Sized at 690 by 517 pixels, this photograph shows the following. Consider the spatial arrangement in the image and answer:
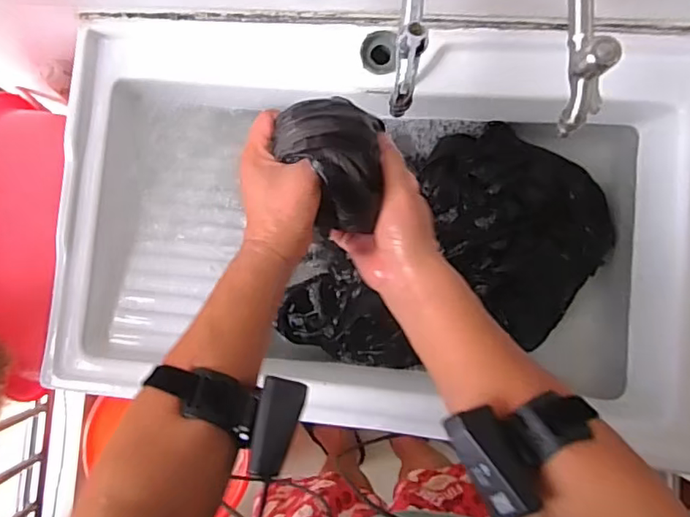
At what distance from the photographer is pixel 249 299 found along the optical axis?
432 mm

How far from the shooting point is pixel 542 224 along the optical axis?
800 millimetres

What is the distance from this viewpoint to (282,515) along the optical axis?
777mm

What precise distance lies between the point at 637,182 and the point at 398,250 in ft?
1.577

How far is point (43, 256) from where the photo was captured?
2.661ft

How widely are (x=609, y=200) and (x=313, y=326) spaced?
469 millimetres

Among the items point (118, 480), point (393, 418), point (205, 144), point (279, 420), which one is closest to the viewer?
point (118, 480)

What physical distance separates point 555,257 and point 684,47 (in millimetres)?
297

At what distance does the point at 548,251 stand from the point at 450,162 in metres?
0.176

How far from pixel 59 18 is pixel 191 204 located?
1.478 ft

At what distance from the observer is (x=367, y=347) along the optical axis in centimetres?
78.6

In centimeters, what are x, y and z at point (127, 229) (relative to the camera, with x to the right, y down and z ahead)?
(-31.3, -4.1, 75.1)

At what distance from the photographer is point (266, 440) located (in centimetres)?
40.3

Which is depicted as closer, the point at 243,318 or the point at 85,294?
the point at 243,318

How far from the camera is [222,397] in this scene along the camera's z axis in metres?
0.397

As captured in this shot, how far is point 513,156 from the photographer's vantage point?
2.682 feet

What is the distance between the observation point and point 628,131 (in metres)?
0.831

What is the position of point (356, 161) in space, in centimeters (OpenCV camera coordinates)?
(0.7, -8.1, 46.5)

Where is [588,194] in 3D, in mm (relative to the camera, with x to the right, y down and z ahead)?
(326, -90, 820)

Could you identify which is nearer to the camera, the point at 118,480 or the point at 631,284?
the point at 118,480

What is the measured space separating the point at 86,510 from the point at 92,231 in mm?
459

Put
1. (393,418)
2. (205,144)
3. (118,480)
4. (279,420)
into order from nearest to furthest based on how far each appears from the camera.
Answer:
(118,480) → (279,420) → (393,418) → (205,144)

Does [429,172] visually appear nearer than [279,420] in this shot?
No
